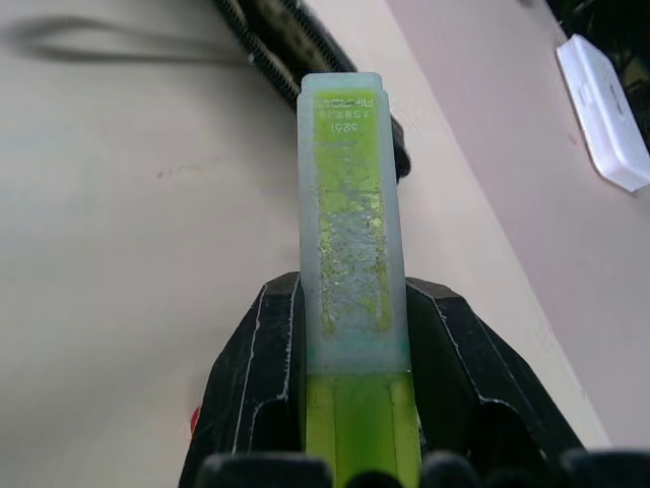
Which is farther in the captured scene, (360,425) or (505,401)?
(360,425)

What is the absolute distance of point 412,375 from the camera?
84 mm

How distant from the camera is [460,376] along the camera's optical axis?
62 millimetres

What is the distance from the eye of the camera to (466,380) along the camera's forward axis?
61 mm

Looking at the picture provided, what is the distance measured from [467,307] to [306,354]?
0.110 ft

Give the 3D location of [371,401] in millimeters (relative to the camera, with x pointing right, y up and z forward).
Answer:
(11, -33, 83)

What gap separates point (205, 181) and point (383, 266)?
0.374ft

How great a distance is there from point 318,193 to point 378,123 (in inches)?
1.03

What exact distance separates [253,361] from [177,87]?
0.163 metres

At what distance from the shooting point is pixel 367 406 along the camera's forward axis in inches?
3.25

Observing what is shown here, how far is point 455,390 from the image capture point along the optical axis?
0.207 ft

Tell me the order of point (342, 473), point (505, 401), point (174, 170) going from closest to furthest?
point (505, 401), point (342, 473), point (174, 170)

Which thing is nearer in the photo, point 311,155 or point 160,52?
point 311,155

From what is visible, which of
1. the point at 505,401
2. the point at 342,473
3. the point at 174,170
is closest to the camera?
the point at 505,401

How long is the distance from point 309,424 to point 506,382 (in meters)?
0.041

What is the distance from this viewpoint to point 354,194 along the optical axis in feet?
0.320

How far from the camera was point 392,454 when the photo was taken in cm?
8.1

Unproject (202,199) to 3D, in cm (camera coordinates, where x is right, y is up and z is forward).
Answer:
(-5.1, 1.9, 17.5)

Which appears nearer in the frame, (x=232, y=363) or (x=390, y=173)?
(x=232, y=363)

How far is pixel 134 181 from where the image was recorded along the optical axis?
0.529 ft

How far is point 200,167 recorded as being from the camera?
0.589 ft

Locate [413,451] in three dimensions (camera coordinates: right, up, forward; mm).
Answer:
(19, -42, 81)
